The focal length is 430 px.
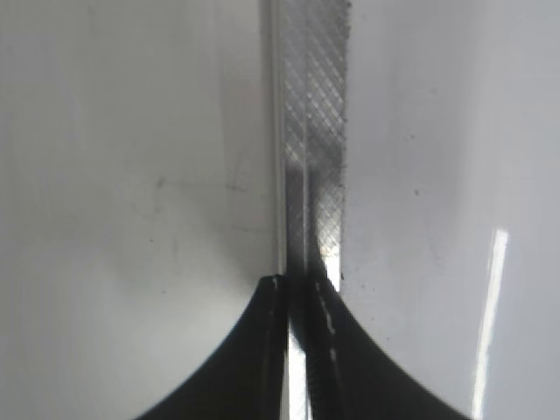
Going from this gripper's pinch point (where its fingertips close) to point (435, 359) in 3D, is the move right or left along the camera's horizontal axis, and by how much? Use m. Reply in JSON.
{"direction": "right", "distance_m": 0.041}

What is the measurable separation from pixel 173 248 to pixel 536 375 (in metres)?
0.11

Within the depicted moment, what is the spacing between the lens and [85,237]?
107mm

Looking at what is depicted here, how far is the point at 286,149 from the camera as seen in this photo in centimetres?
10.5

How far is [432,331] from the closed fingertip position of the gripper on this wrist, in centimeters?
4.0

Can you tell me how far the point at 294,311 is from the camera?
0.320 ft

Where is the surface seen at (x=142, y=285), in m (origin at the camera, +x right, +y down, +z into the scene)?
(-0.036, 0.023, 0.112)

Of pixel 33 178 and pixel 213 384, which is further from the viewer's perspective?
pixel 33 178

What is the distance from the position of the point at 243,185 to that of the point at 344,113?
30 mm

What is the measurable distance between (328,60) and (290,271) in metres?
0.05

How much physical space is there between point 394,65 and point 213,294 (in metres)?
0.07

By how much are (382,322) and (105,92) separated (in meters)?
0.09

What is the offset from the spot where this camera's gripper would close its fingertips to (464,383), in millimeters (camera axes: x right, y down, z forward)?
(51, 22, 6)

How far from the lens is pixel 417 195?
0.11 metres

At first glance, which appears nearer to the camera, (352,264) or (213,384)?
(213,384)

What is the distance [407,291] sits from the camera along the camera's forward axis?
117 mm

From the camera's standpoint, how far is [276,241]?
0.11 meters

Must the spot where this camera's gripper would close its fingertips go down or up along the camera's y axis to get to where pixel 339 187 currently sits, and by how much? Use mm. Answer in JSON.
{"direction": "up", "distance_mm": 35}

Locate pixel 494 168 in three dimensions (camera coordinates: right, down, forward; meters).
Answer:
(0.052, -0.007, 0.107)

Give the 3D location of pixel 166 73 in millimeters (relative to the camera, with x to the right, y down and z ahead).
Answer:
(-26, -28, 97)

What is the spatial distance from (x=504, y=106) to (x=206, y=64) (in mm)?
70

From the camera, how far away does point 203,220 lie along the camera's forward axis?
11.0cm

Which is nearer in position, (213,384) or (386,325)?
(213,384)

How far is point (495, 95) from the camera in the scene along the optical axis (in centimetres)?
10.1

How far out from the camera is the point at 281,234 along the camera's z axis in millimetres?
112
